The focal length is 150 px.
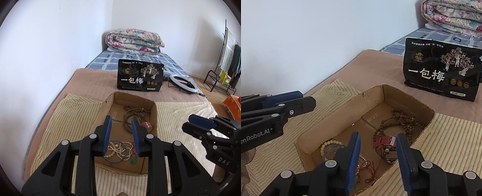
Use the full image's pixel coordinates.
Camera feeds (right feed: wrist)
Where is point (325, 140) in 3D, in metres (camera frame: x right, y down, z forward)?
(-0.086, 0.098, 0.334)

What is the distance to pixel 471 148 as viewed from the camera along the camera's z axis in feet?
0.795

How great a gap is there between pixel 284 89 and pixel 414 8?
1.030 meters

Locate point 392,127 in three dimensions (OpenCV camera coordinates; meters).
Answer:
(0.071, 0.068, 0.336)

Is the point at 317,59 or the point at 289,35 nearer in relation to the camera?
the point at 289,35

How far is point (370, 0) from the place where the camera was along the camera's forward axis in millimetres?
621

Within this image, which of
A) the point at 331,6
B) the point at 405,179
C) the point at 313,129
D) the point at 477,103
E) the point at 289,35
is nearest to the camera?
the point at 405,179

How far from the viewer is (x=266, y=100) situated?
0.156 metres

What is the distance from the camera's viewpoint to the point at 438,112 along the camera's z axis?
1.142 ft

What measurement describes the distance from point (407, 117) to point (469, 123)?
15.9 centimetres

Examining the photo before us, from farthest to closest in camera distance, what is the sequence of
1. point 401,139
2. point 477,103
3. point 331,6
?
point 331,6 > point 477,103 > point 401,139

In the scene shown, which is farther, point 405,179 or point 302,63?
point 302,63

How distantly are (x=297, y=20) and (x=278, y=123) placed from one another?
456mm

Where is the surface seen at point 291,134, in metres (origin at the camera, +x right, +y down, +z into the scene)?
(-0.202, 0.104, 0.386)

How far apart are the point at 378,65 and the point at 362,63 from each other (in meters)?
0.078

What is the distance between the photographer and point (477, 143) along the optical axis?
0.804 feet

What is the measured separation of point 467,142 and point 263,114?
35.6cm

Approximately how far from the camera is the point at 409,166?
7.7 cm

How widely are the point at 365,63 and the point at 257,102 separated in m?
0.519

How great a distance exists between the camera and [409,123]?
32.5cm

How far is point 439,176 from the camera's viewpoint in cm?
6.3

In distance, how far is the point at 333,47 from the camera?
583 mm

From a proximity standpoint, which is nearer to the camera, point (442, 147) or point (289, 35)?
point (442, 147)
